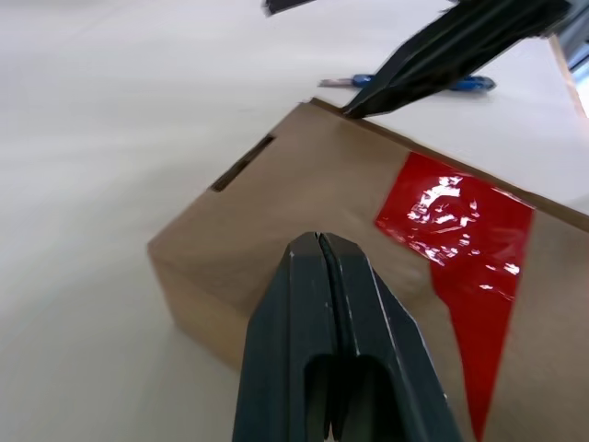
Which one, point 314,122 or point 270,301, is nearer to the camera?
point 270,301

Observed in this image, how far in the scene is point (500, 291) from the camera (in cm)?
10.7

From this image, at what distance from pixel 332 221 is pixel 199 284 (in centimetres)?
4.7

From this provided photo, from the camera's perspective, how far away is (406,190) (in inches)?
5.15

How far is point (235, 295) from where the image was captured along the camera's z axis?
96mm

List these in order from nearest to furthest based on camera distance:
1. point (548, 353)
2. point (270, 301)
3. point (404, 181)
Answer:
1. point (270, 301)
2. point (548, 353)
3. point (404, 181)

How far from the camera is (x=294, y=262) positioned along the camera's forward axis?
0.07 metres

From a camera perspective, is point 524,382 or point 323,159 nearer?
point 524,382

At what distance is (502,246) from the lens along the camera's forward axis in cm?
11.8

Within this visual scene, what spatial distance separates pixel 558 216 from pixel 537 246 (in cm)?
1.8

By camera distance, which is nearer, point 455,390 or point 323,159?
point 455,390

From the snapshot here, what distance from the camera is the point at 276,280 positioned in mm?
74

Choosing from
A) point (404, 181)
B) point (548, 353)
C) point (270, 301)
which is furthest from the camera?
point (404, 181)

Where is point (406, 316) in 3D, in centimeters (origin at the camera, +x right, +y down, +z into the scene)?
(2.0, 1.7, 6.5)

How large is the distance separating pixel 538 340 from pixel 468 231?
38 millimetres

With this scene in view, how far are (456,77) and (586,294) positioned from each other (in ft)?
0.29

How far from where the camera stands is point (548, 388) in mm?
91

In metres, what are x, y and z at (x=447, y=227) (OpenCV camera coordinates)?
(0.052, 0.002, 0.122)

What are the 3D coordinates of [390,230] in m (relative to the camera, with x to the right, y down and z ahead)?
(0.032, 0.003, 0.119)

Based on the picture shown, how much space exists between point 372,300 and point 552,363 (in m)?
0.07

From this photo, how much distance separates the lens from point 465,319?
101mm

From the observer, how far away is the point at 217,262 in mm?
102

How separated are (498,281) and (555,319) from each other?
1.8cm
